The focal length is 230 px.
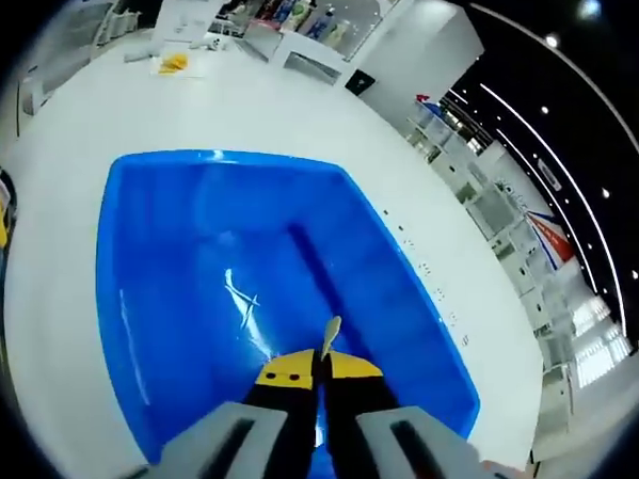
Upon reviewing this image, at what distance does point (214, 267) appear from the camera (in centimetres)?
15.3

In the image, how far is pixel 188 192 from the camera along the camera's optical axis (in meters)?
0.120

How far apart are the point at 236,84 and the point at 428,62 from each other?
9.248ft

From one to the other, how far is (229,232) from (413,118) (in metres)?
2.653

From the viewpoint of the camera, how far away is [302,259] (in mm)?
198

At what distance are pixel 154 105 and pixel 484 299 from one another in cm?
70.1

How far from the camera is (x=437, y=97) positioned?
247.5 cm

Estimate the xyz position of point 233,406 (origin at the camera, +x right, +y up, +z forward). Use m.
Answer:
(-0.028, -0.053, 0.052)

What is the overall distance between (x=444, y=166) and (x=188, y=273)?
2.330 meters

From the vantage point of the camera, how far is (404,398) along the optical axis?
0.135 metres

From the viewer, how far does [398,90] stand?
216.9 cm

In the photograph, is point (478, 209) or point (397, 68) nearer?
point (478, 209)

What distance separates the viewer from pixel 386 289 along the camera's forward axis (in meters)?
0.149

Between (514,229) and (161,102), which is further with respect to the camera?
(514,229)

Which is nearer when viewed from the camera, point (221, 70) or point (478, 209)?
point (221, 70)

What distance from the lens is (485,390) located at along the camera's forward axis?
214 mm

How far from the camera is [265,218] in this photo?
18.3 cm

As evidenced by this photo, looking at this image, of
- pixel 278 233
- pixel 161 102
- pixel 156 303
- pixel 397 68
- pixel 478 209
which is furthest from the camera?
pixel 397 68

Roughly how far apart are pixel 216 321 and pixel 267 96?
1.522ft

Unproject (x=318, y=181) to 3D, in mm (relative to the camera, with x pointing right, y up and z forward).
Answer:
(-1, 46, 174)

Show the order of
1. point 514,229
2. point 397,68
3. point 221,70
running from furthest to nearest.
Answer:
point 397,68 → point 514,229 → point 221,70

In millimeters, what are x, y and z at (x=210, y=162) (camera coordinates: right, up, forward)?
(-62, 44, 113)

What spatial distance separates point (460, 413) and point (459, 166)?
96.37 inches
